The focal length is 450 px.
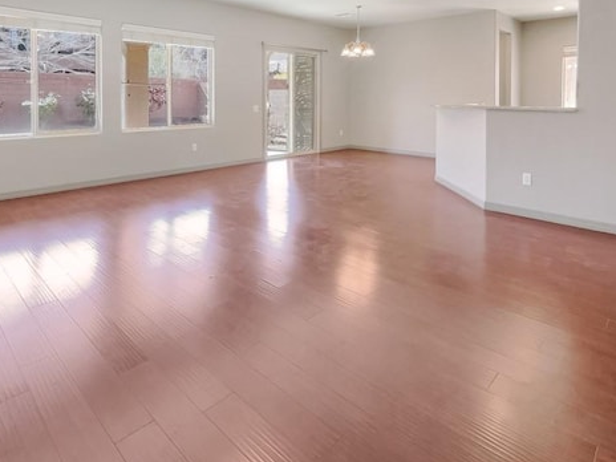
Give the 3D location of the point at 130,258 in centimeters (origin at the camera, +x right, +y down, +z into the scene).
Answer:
(-137, 20, 347)

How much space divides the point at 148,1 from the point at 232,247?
15.6 ft

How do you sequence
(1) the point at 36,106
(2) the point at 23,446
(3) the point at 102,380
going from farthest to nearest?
(1) the point at 36,106 → (3) the point at 102,380 → (2) the point at 23,446

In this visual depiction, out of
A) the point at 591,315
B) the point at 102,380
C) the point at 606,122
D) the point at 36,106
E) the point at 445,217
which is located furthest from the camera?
the point at 36,106

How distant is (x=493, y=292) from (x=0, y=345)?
276cm

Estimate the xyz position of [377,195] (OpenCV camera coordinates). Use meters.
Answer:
(0.90, -0.47, 5.75)

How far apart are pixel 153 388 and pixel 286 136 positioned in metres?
8.17

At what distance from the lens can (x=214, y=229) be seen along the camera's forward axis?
14.0 feet

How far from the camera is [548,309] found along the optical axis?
8.59 ft

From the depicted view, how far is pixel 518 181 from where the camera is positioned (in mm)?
4685

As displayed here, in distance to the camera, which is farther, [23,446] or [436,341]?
[436,341]

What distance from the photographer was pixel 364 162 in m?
8.71

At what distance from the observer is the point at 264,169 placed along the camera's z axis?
789cm

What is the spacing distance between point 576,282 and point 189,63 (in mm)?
6498

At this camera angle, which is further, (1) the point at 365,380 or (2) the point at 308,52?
(2) the point at 308,52

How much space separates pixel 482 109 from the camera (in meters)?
4.89

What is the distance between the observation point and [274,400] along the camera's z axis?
1836mm

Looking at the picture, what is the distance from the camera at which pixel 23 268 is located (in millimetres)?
3241

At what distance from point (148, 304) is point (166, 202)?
9.53ft

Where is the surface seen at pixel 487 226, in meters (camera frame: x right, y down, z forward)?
(1.76, -0.06, 4.40)

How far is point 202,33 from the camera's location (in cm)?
718

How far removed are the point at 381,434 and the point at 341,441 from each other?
0.15 meters

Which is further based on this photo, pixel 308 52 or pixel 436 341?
pixel 308 52
